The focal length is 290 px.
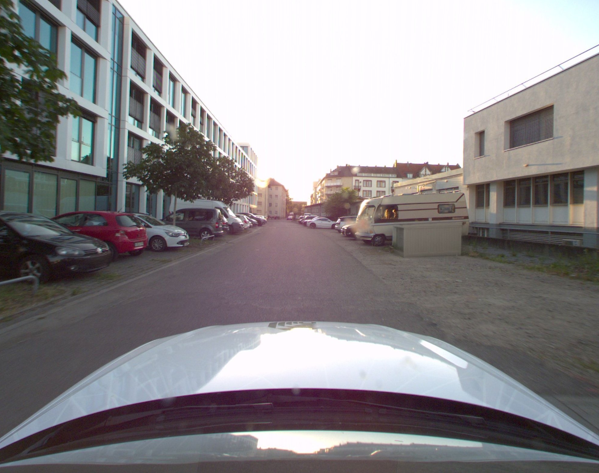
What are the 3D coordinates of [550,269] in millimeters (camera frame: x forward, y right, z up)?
(8822, 7167, -892)

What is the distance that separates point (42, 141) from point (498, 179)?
21.5 meters

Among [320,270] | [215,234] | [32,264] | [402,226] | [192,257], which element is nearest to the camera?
[32,264]

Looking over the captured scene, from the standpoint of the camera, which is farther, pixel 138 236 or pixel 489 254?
pixel 489 254

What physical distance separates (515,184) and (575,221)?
12.9 feet

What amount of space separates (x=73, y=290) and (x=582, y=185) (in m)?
20.0

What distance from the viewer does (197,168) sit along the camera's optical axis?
41.1 feet

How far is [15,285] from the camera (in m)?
5.33

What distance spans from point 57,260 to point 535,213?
69.6 ft

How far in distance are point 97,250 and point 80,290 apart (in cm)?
139

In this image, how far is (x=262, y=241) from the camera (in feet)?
56.0

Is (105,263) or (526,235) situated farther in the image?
(526,235)

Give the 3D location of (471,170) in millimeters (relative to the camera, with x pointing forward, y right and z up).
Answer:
(20309, 11791, 4497)

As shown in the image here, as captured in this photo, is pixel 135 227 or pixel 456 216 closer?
pixel 135 227

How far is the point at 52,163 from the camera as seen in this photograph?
5754 mm

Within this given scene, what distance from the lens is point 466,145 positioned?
2079 cm

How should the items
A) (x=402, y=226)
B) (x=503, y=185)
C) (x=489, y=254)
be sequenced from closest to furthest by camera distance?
(x=489, y=254)
(x=402, y=226)
(x=503, y=185)

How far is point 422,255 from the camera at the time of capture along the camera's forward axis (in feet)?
38.9

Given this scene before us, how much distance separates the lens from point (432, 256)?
1153 cm

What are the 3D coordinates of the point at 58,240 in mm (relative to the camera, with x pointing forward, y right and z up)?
(6278, -5313, -82)

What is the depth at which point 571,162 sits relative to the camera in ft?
45.6

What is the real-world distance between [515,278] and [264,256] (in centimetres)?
750

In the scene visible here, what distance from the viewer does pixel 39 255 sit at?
589 cm
